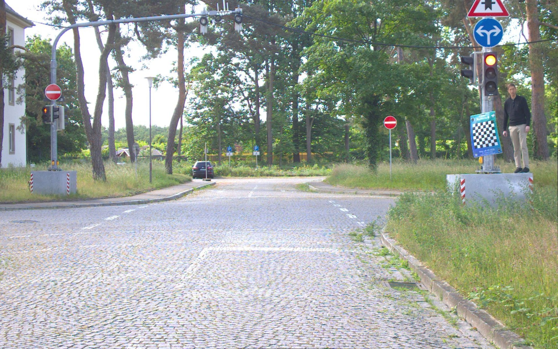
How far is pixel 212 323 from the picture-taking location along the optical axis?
30.3 feet

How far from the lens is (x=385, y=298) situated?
1128 centimetres

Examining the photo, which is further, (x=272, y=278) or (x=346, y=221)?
(x=346, y=221)

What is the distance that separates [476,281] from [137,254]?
6616mm

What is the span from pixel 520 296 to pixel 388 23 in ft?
136

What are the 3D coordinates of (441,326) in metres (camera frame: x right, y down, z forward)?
(1.60, 1.50, 9.69)

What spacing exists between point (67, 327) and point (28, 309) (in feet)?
4.69

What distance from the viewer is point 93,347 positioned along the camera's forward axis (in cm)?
802

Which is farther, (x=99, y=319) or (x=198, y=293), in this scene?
(x=198, y=293)

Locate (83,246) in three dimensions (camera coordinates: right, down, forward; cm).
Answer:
(-351, 136, 1812)

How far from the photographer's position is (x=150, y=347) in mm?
8055

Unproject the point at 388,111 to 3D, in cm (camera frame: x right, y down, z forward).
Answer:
(564, -299, 5053)

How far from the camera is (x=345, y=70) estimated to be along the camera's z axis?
50230 mm

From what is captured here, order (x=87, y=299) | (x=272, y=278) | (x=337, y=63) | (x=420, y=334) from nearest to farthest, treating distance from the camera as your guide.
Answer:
(x=420, y=334)
(x=87, y=299)
(x=272, y=278)
(x=337, y=63)

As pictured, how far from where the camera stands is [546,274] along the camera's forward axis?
987cm

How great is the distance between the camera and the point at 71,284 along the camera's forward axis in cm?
1225

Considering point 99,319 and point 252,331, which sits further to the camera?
point 99,319

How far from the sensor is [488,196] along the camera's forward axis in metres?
19.2

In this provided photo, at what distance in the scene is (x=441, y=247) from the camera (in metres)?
14.3

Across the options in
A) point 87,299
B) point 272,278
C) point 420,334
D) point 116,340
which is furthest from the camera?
point 272,278

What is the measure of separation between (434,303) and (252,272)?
2929 mm

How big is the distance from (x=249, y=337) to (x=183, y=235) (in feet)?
37.0

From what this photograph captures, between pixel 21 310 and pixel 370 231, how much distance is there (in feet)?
37.5
